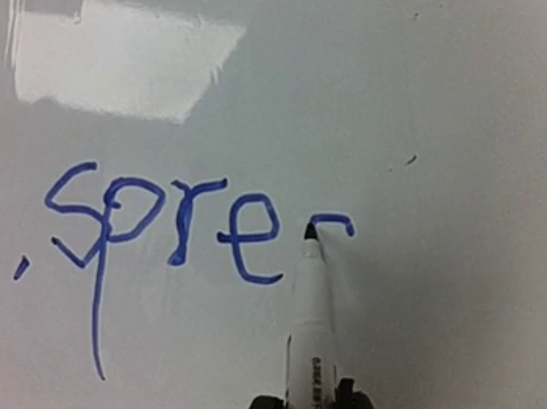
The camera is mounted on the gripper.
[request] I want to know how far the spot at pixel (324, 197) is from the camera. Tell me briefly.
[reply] Somewhere near 5.4 in.
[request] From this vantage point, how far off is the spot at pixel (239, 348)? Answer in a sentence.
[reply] I'd say 5.9 in.
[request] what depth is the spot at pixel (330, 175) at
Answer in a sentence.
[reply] I'd say 5.3 in.
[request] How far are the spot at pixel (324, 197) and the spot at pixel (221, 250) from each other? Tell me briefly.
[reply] Approximately 1.2 in.
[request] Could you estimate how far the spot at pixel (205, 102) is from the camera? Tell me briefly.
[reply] Maybe 5.2 in.
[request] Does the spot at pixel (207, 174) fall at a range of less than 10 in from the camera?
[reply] Yes
